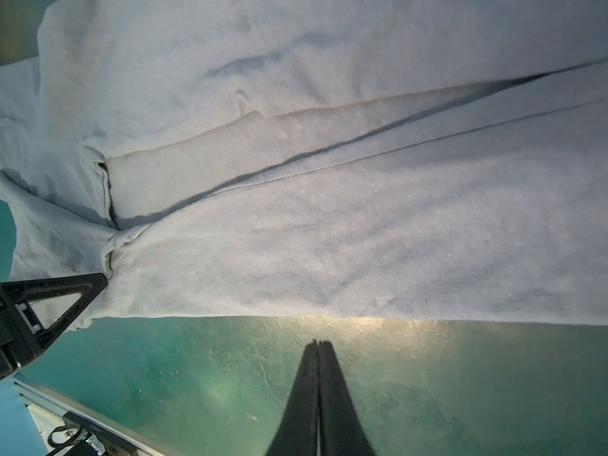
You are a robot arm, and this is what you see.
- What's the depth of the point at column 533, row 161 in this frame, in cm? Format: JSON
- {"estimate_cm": 11.7}
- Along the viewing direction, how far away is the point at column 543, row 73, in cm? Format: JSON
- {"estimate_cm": 10.7}
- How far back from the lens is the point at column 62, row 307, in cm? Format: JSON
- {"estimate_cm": 28.7}
